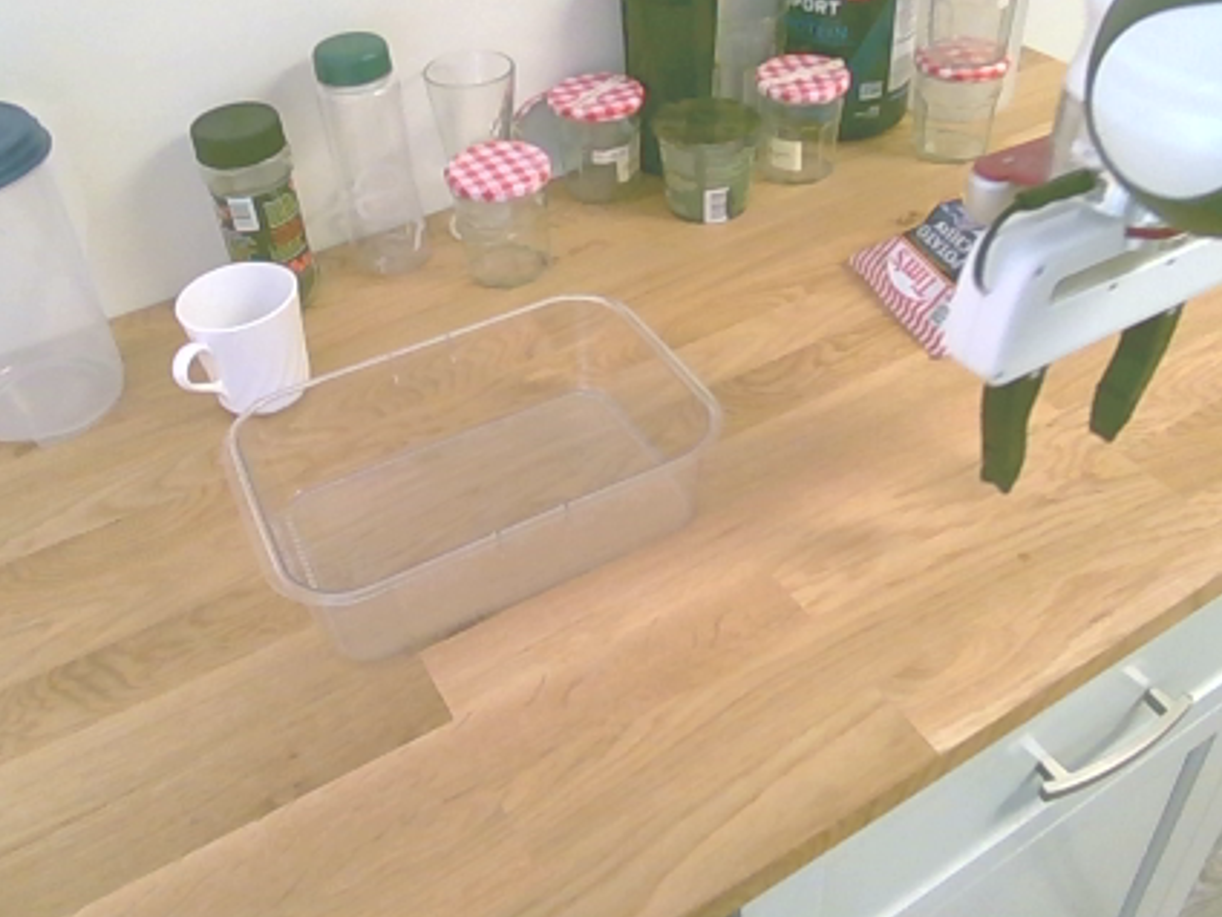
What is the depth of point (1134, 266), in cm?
54.8
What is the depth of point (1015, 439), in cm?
59.0
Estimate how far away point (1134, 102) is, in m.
0.384
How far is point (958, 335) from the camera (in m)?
0.539
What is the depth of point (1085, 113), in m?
0.509
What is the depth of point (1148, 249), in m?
0.551
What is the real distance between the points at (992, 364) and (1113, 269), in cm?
8.1
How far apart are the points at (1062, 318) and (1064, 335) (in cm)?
1.3
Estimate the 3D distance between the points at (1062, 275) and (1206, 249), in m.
0.111
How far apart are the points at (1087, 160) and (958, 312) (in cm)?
9.0
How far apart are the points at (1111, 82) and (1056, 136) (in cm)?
14.7
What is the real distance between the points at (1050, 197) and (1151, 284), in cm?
10.1
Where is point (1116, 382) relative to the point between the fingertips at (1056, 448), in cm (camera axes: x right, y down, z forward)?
3.4, -3.8, -0.1
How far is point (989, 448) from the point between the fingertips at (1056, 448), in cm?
5.4
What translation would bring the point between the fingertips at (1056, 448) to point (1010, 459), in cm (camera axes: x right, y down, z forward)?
-4.1, 0.2, -3.7
